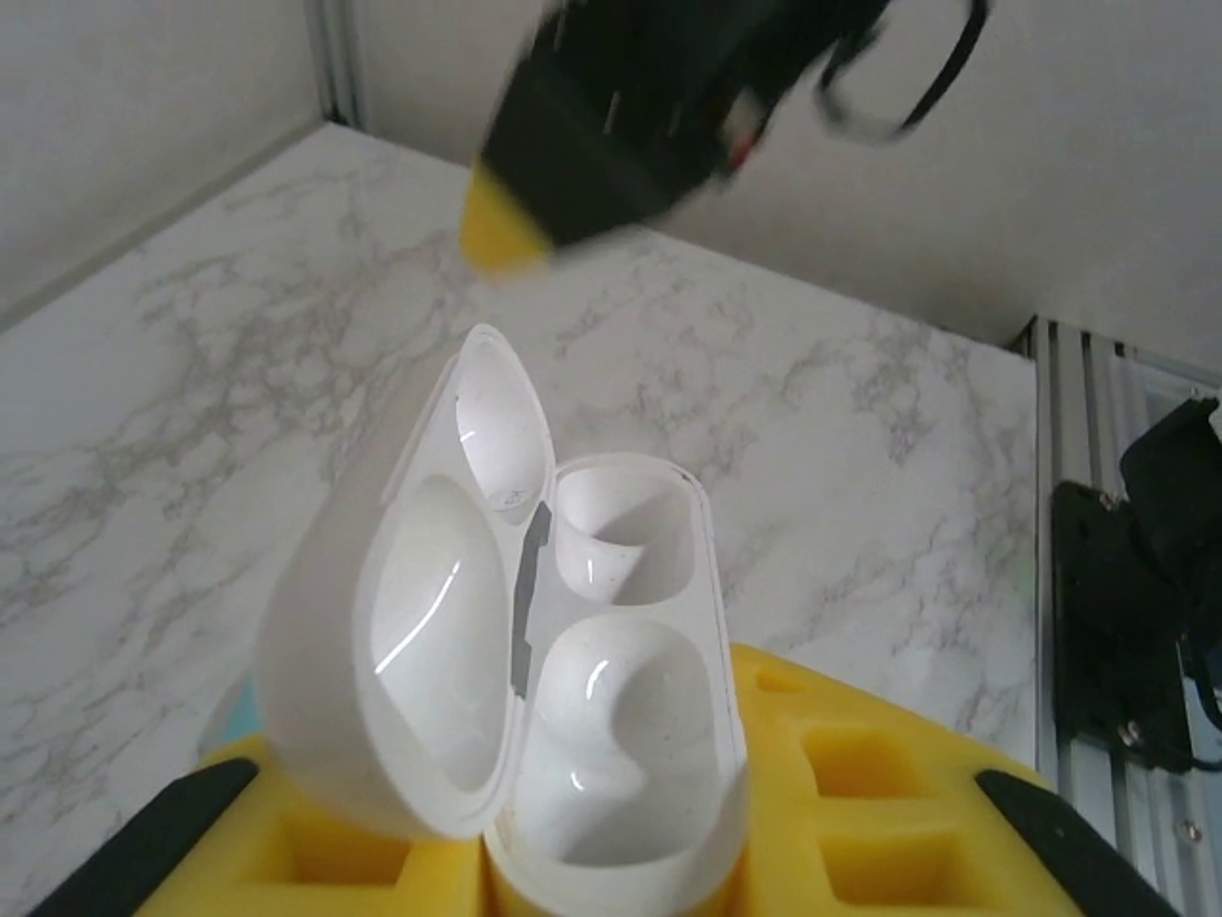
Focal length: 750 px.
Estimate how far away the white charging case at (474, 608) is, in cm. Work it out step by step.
True size ≈ 4.0 cm
Opposite edges: (322, 510), (745, 784)
Size in pixels = √((745 − 322)² + (784 − 510)²) = 504 px
Distance = focal length × true size ÷ size in pixels = 750 × 4.0 ÷ 504 = 6.0 cm
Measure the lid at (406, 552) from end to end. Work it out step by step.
True size ≈ 3.6 cm
Opposite edges: (370, 828), (427, 395)
Size in pixels = √((427 − 370)² + (828 − 395)²) = 437 px
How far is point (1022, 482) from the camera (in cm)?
53.8
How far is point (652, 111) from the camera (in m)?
0.204
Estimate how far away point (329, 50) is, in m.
0.738
